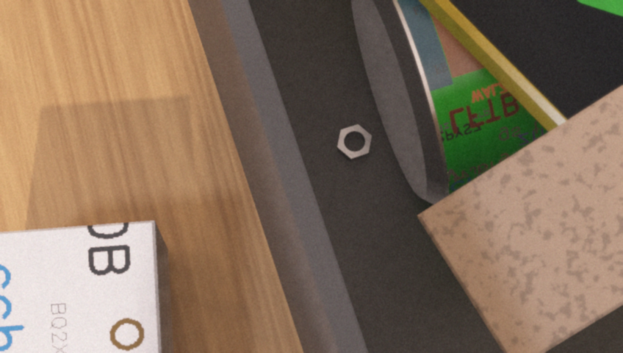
How far does the surface at x=428, y=99 sit from the nut seen at x=354, y=132? (in centimetres) Just the number.

7.0

Determine the distance from the surface at x=577, y=339 to the surface at x=549, y=309. (in centimetres) Just the number.

11.9

how far the surface at x=442, y=56 from the surface at x=275, y=134
(in centimetres) Just the number.

11.3

